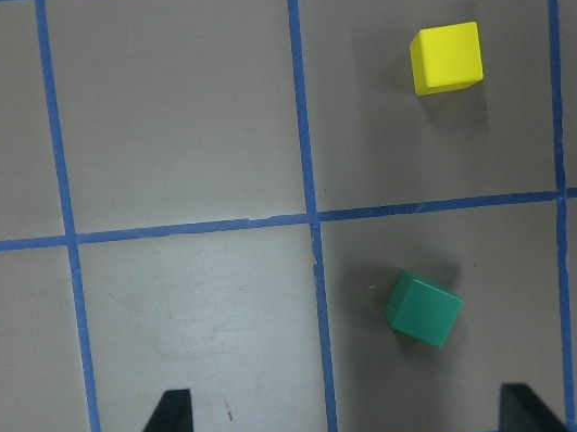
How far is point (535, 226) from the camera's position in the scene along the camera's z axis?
0.485m

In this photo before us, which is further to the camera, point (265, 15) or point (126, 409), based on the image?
point (126, 409)

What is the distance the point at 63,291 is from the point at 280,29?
0.333 metres

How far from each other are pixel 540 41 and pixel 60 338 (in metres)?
0.550

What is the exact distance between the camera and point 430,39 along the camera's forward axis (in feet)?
1.395

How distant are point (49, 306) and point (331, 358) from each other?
0.287m

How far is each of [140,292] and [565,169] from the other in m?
0.432

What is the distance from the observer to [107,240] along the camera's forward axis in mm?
501

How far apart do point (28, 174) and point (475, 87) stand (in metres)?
0.440

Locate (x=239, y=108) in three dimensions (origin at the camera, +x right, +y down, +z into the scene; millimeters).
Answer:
(-47, -104, 486)

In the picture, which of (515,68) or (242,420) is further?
(242,420)

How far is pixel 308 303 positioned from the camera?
1.639 ft

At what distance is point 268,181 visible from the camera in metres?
0.491

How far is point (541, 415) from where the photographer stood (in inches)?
4.80

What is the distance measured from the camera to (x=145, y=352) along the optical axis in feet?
1.673

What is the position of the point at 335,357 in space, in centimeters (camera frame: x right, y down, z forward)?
(4.7, 14.2, 50.3)

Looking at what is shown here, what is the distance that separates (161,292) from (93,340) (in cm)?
8.5

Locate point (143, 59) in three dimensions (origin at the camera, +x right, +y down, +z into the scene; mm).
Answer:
(-138, -150, 485)

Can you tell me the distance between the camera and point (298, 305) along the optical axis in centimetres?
50.0

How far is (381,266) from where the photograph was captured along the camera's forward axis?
0.494m
